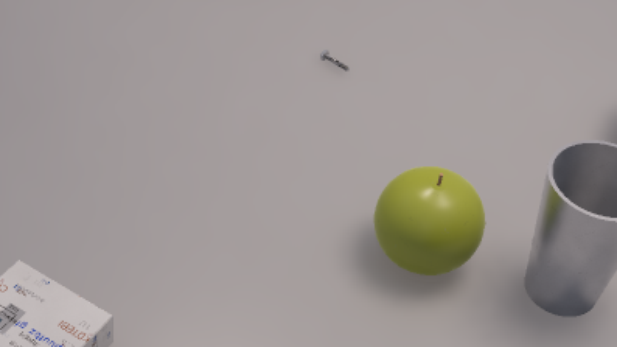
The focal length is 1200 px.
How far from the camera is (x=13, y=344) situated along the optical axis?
2.455ft

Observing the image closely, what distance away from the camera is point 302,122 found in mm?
972

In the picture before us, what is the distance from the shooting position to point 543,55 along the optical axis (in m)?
1.068

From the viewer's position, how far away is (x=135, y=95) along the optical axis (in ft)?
3.192

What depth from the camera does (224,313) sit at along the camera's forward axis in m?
0.823

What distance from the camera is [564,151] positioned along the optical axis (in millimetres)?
815

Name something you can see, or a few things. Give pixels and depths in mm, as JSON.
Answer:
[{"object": "cup", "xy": [582, 237], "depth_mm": 788}]

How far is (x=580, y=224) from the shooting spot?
2.561ft

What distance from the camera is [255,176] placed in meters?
0.921
